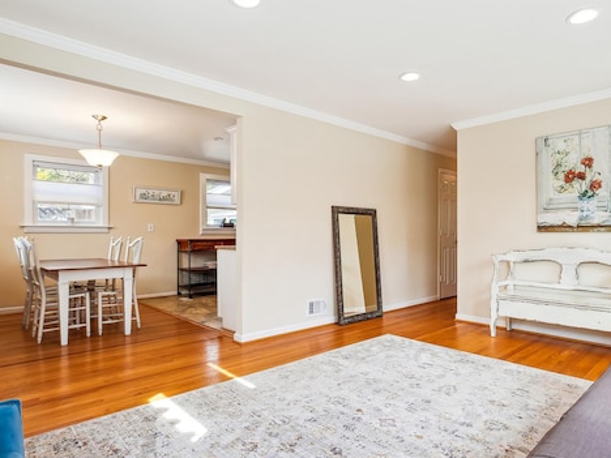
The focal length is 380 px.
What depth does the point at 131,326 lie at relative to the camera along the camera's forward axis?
14.4 ft

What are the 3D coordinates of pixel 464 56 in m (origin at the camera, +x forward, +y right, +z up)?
(2.93, 1.26, 1.35)

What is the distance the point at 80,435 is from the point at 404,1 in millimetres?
3007

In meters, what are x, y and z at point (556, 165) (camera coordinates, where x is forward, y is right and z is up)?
(3.74, 2.60, 0.66)

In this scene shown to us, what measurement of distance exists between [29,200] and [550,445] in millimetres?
6434

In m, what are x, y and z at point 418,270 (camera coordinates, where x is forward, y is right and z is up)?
(5.63, 1.73, -0.64)

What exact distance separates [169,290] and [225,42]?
196 inches

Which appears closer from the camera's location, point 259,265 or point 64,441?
point 64,441

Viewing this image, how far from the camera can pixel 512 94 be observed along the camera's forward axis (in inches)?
143

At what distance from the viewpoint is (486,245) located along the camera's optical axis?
4.31 m

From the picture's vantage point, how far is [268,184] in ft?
13.0

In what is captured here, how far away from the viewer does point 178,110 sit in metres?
4.39

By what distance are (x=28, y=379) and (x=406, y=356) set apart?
9.40ft

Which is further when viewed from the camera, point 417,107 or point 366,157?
point 366,157

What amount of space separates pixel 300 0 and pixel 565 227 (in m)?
3.29

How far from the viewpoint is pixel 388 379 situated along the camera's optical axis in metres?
2.67

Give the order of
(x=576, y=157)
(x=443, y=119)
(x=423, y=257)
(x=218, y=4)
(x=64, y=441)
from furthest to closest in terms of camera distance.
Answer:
(x=423, y=257), (x=443, y=119), (x=576, y=157), (x=218, y=4), (x=64, y=441)

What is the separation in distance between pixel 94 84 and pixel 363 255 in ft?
10.7

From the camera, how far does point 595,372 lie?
2700mm

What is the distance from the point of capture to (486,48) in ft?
9.15

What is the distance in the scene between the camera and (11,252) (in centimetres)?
542

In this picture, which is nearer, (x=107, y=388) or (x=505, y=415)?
(x=505, y=415)

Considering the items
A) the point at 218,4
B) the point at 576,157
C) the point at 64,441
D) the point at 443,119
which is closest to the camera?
the point at 64,441
